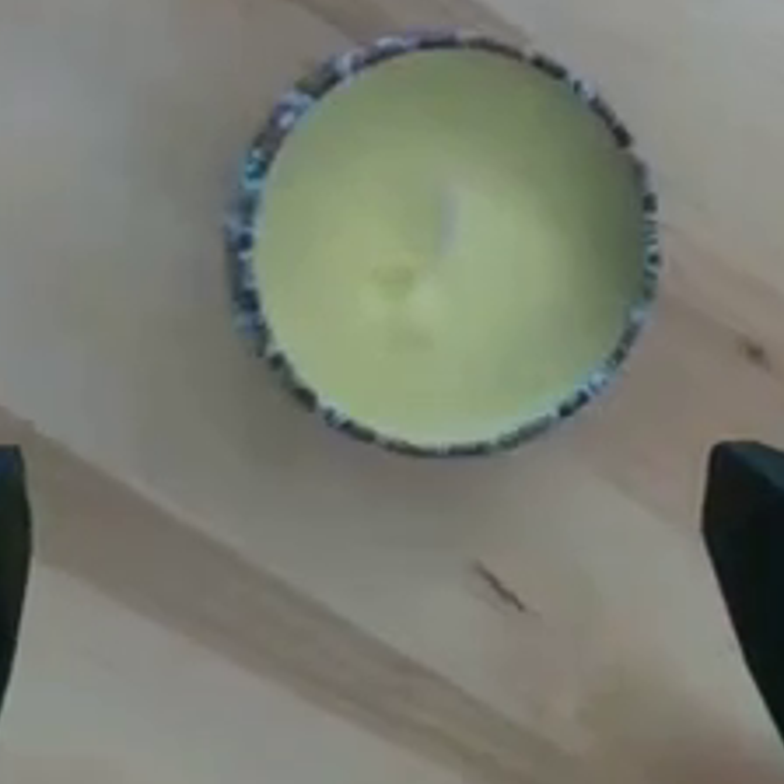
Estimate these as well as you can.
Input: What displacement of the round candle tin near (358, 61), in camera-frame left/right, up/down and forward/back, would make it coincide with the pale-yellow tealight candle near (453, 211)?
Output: right by 14 millimetres; down by 20 millimetres; forward by 8 millimetres
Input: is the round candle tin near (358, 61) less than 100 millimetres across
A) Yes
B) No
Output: A) Yes
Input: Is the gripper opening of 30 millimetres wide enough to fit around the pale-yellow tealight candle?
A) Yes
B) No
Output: B) No
